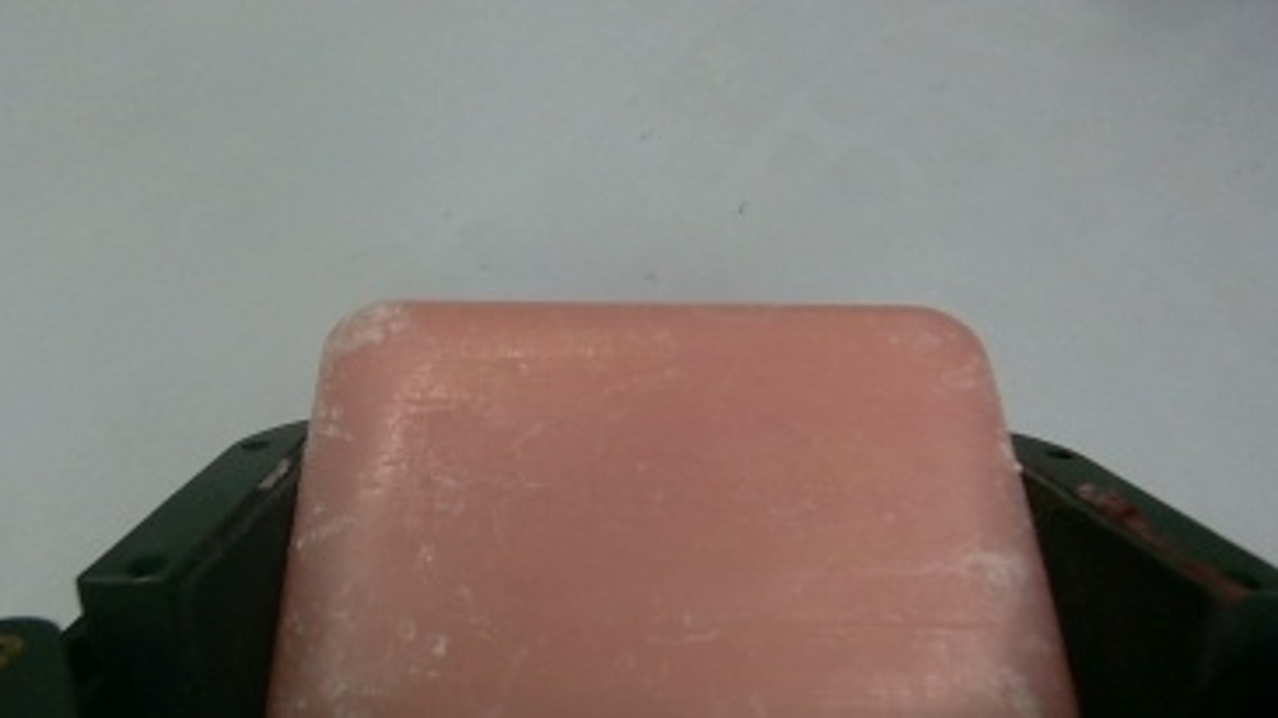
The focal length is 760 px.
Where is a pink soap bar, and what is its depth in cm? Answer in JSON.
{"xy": [667, 586], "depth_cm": 7.0}
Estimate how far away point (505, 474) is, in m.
0.074
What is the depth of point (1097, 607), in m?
0.072
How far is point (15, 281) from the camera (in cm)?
14.6
